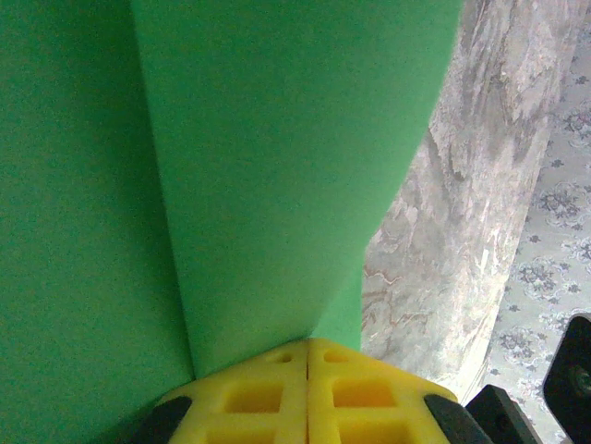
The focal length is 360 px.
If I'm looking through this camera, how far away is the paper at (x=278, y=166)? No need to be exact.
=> ~6 centimetres
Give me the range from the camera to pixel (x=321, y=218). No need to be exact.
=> ~8 centimetres
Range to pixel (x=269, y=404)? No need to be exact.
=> ~7 centimetres
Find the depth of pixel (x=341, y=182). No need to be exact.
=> ~8 centimetres
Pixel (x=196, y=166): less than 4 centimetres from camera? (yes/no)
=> no
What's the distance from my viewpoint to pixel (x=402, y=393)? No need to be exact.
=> ~6 centimetres
